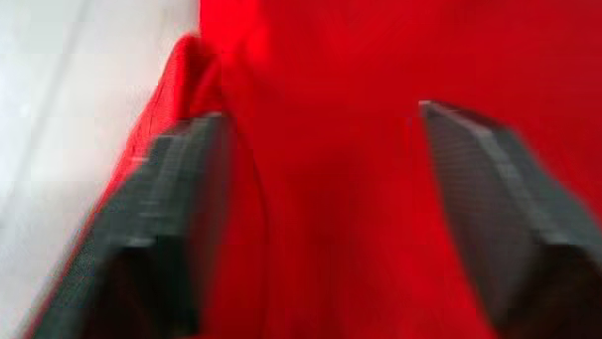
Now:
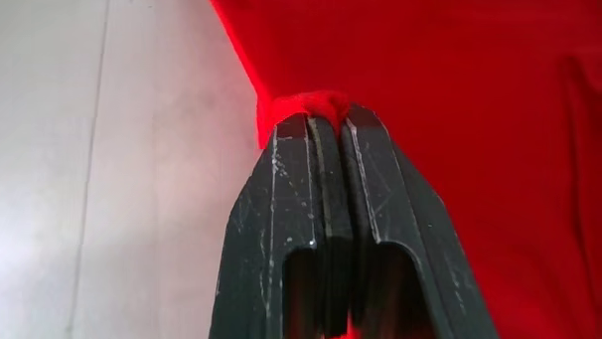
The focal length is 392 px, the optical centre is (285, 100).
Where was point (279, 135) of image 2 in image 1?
on the gripper
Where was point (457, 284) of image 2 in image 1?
on the gripper
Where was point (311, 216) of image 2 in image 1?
on the gripper
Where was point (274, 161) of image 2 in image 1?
on the gripper
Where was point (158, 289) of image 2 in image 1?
hidden
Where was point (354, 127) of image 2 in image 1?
on the gripper
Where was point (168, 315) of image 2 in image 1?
hidden
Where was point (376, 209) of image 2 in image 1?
on the gripper
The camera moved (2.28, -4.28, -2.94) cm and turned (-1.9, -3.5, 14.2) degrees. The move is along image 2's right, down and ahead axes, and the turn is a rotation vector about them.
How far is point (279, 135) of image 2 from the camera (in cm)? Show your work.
Same point in image 1: it moves with the camera, so can't triangulate
Estimated depth ≈ 7.3 cm
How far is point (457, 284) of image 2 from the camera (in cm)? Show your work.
Same point in image 1: it moves with the camera, so can't triangulate
Estimated depth ≈ 5.2 cm
